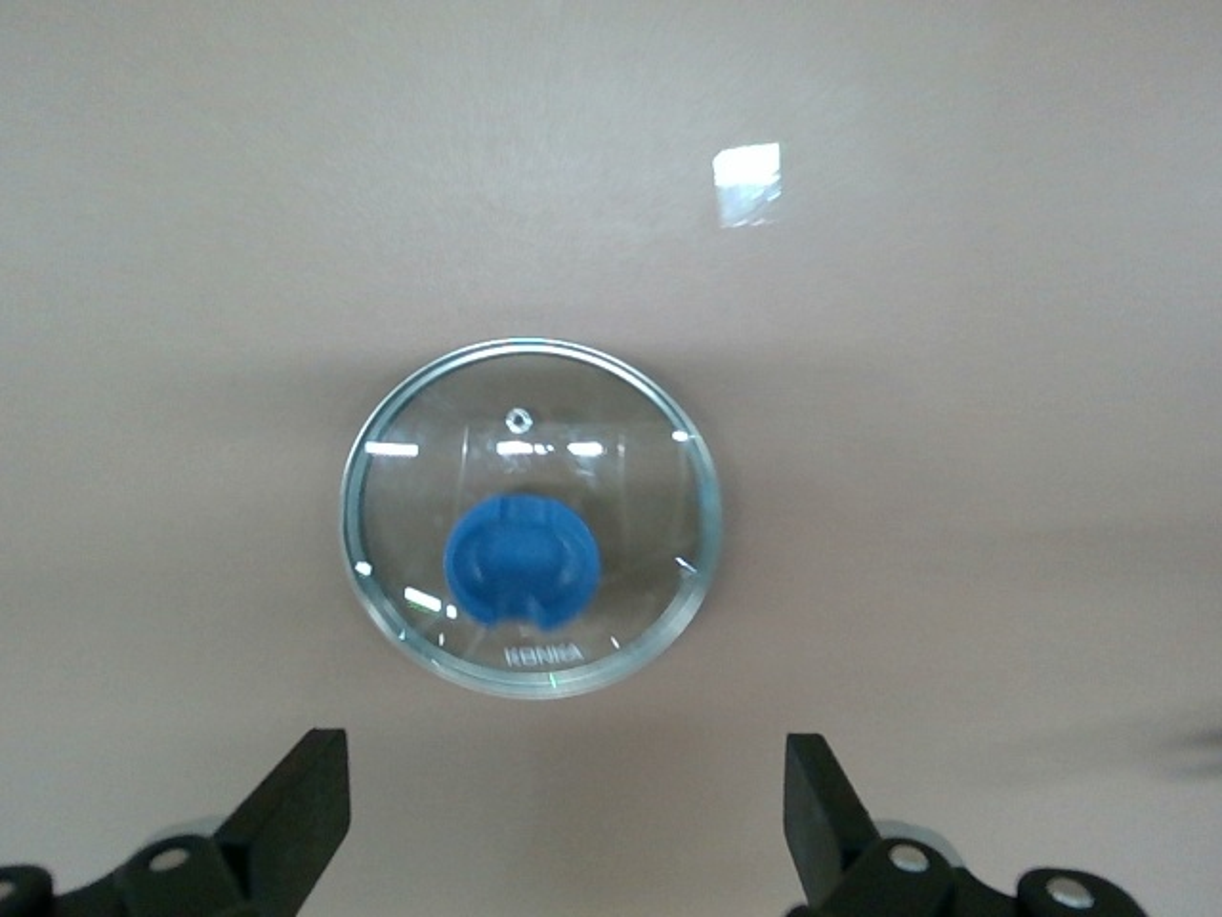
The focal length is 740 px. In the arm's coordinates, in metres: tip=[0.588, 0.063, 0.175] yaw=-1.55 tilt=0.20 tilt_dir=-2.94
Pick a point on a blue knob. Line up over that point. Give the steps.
Blue knob: pixel (520, 553)
Spot straight below the gripper: (577, 529)
Error right in the image ≈ -0.023 m
Error up in the image ≈ -0.008 m
Image right, in the arm's axes = (cos(yaw), sin(yaw)) = (cos(-1.55), sin(-1.55)) = (0.021, -1.000)
Image up, in the arm's axes = (-sin(yaw), cos(yaw)) = (1.000, 0.021)
Move = error right × image right + error up × image up = -0.023 × (0.021, -1.000) + (-0.008) × (1.000, 0.021) = (-0.008, 0.023) m
New position = tip + move = (0.588, 0.063) + (-0.008, 0.023) = (0.580, 0.086) m
Length of the move = √((-0.008)² + 0.023²) = 0.024 m
Lined up before the move (within 0.02 m)? 0.024 ≥ 0.02, so no
